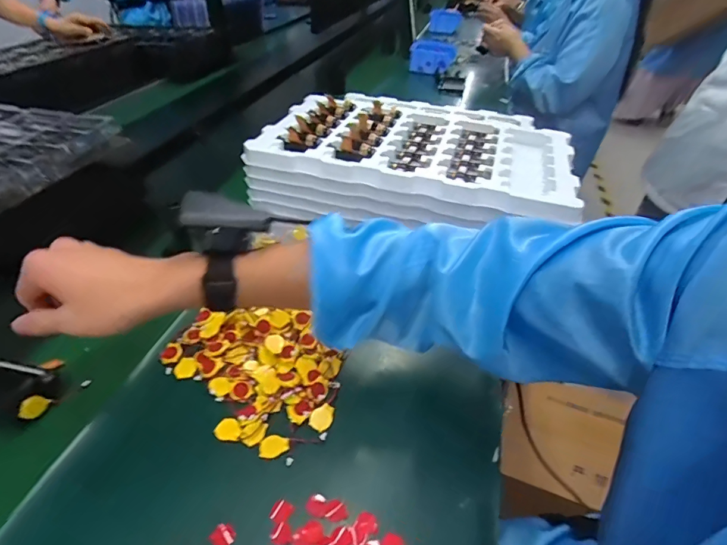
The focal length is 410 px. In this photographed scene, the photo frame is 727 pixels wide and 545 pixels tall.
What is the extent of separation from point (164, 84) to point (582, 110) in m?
1.125

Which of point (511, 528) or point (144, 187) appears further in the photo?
point (144, 187)

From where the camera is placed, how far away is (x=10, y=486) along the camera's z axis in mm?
594

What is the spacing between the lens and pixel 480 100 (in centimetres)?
117.8

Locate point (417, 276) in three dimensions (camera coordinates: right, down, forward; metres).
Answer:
(0.044, 0.004, 0.337)

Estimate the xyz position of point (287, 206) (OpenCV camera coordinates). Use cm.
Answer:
(-10.6, -9.2, 57.3)

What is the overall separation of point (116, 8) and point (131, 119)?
91.9cm

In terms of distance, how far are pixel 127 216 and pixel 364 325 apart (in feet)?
1.755

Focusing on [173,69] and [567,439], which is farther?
[173,69]

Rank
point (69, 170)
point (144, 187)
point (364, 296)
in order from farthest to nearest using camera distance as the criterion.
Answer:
point (144, 187), point (69, 170), point (364, 296)

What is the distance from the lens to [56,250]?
0.318 meters

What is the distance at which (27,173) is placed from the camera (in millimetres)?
636

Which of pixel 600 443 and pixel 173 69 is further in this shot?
pixel 173 69

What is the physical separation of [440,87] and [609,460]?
101.2cm

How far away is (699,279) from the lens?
8.58 inches

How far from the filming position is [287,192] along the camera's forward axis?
560 mm

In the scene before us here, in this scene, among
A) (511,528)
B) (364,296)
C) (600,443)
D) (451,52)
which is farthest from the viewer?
(451,52)

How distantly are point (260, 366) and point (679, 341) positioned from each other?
0.342m

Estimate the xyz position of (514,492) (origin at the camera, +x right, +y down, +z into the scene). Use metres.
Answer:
(0.300, 0.437, 0.823)

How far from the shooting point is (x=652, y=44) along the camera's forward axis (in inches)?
64.74

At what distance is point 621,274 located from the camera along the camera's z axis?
248mm

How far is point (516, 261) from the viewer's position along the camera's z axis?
0.976 feet

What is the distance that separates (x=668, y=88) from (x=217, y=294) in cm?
254.0
